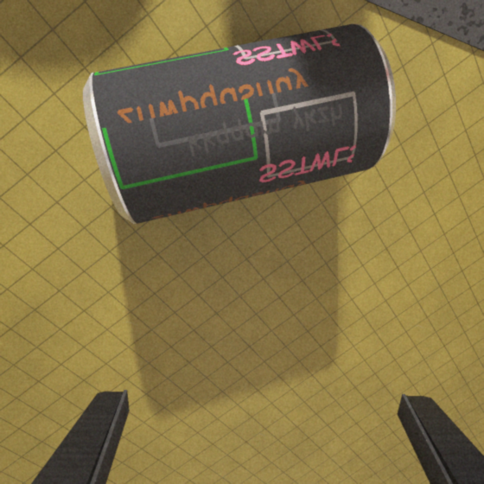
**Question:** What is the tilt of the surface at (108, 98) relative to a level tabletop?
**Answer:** 46°

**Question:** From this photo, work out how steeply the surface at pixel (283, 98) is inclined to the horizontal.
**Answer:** 21°

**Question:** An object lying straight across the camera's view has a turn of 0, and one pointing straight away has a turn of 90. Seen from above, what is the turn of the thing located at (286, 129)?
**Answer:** 10°

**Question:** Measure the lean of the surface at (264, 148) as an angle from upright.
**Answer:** 81°

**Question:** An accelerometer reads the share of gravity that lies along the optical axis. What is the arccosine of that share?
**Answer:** 27°

